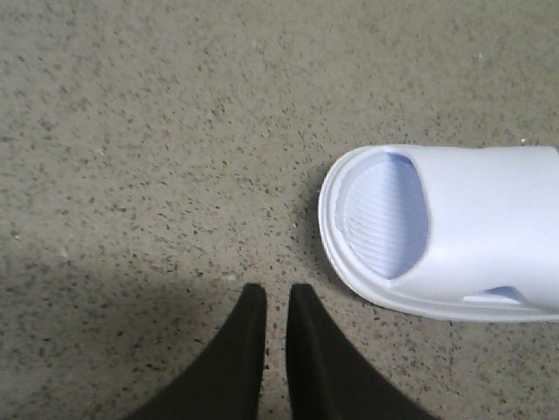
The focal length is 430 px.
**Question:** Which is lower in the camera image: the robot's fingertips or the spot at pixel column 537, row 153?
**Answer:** The robot's fingertips.

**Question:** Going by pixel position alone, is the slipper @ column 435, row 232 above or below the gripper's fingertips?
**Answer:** Above.

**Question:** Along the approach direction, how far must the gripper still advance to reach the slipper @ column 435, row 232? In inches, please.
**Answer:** 3.3 inches.

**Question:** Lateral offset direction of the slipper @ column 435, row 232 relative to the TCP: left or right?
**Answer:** Right.

